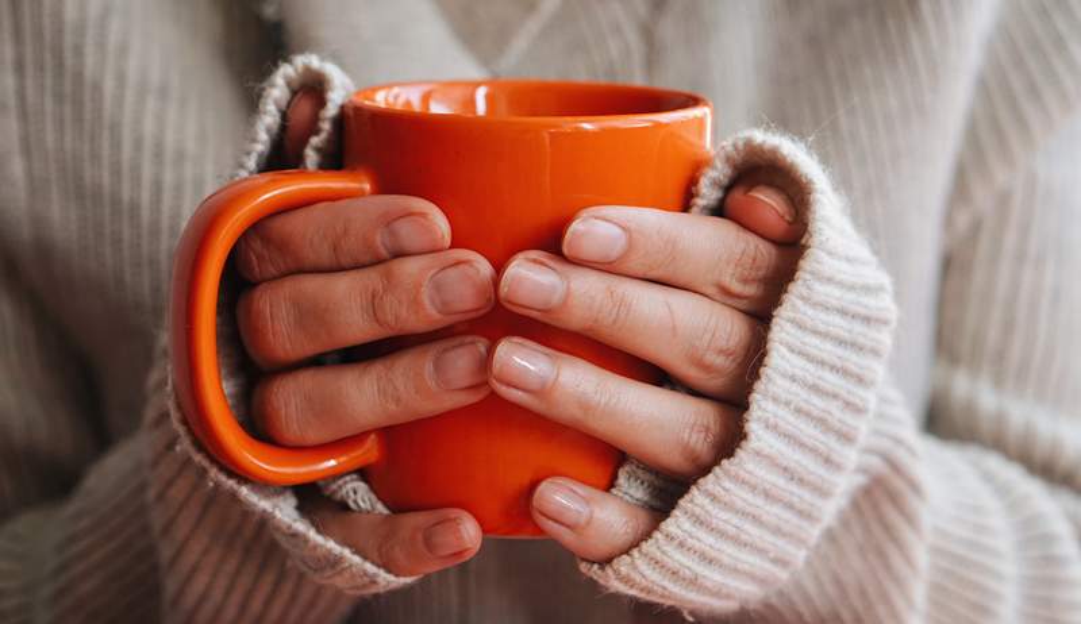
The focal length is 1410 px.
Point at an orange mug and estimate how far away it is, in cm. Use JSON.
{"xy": [491, 214], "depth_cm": 31.6}
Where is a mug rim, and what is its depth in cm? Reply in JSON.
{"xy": [541, 119], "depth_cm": 30.8}
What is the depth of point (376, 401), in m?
0.332
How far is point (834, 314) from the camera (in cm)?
34.5
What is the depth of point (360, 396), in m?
0.335
